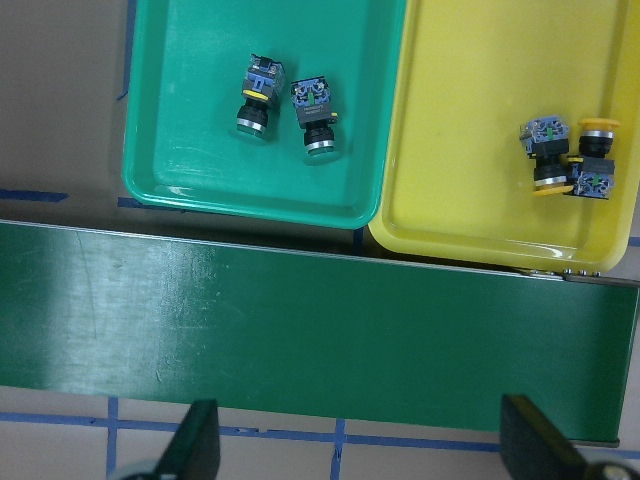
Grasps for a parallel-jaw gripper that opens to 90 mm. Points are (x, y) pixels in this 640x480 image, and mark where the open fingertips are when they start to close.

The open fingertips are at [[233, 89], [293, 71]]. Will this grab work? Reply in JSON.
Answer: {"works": true}

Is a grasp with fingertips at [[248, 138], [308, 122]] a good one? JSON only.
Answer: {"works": false, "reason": "finger_hits_object"}

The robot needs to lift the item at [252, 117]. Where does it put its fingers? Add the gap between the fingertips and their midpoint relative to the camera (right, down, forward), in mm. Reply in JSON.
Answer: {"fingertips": [[234, 94], [286, 109]], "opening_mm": 53, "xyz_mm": [-61, -137, 461]}

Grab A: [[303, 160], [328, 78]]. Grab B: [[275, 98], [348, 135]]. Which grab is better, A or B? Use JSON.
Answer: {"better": "A", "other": "blocked"}

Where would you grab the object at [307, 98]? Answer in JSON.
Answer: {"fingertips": [[288, 127], [344, 112]]}

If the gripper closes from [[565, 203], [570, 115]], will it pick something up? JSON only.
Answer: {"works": true}

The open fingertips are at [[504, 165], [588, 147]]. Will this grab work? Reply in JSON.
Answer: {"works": false, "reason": "finger_hits_object"}

